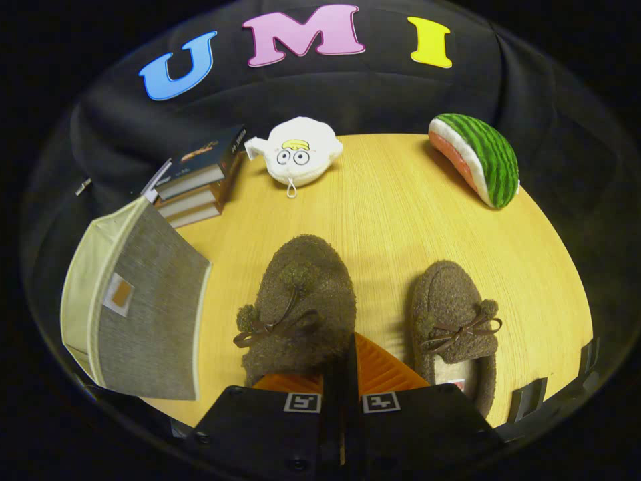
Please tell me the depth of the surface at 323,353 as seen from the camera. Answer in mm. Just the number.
101
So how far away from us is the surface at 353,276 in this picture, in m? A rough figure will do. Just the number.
0.28
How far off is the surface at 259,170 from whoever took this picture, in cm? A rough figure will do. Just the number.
50
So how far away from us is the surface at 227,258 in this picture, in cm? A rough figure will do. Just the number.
34
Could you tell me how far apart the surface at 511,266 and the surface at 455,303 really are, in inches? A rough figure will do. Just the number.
7
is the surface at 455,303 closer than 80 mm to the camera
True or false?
False
